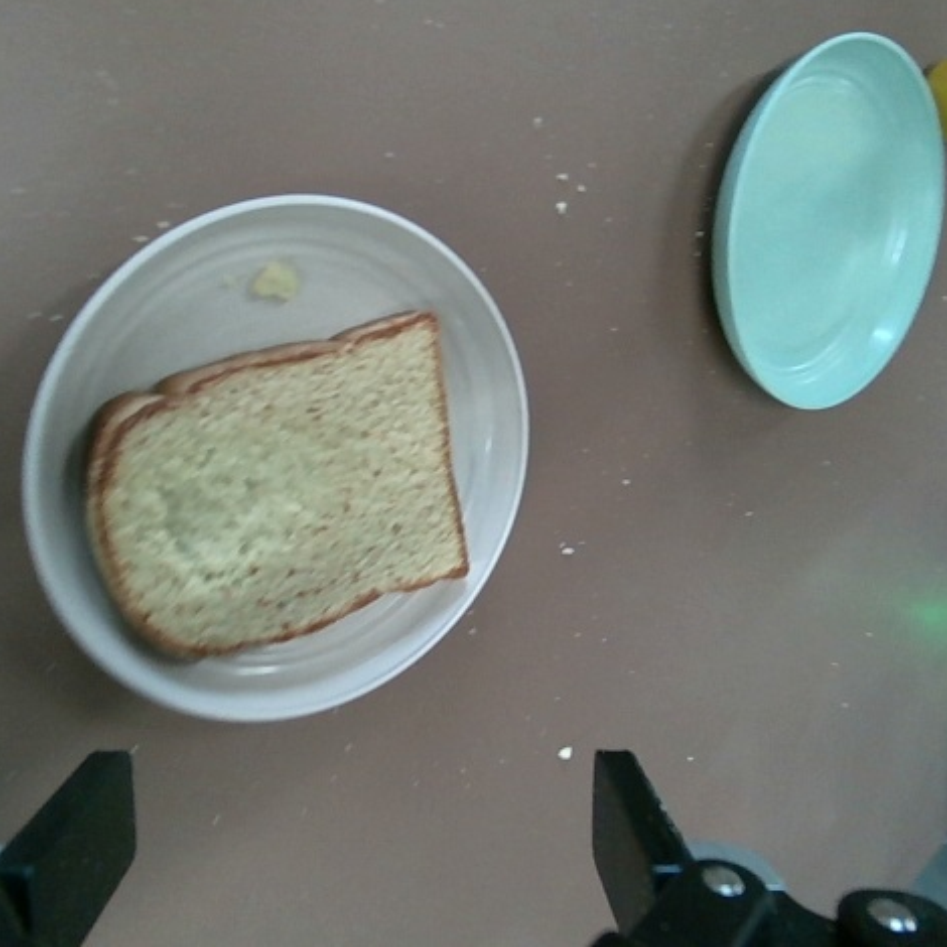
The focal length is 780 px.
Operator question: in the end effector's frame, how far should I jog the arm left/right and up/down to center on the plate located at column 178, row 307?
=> left by 7 cm, then up by 11 cm
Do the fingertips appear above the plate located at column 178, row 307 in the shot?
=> no
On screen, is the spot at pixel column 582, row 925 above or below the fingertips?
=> below
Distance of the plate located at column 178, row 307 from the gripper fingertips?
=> 17 cm
